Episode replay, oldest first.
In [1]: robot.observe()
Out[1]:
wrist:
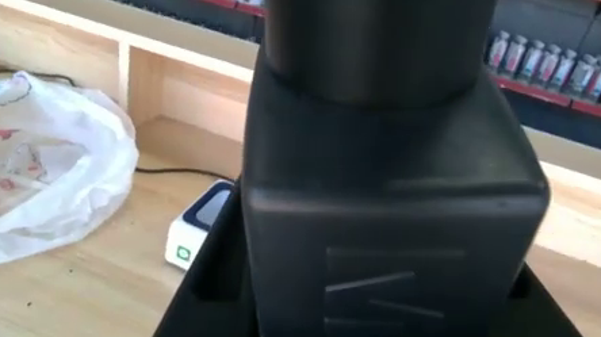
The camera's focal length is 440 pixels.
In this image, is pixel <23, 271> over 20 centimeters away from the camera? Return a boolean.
True
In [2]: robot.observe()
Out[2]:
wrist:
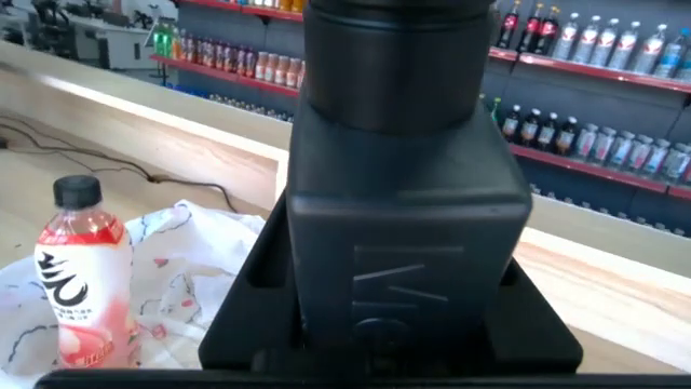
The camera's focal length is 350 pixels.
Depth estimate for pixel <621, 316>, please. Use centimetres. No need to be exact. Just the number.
48
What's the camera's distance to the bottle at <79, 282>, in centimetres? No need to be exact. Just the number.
26
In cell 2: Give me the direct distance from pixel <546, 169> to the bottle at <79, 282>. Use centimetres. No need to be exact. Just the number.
215
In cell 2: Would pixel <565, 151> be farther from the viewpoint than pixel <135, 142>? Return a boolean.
True
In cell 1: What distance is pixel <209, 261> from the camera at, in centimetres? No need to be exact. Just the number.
9
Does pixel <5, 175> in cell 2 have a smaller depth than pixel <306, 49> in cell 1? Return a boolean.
False
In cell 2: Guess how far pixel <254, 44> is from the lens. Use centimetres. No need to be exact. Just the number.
244
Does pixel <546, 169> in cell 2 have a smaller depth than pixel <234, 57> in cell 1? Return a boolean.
False
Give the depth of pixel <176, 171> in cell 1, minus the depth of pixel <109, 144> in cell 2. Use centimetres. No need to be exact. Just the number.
-14
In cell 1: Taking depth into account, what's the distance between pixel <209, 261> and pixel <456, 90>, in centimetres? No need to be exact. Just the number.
5
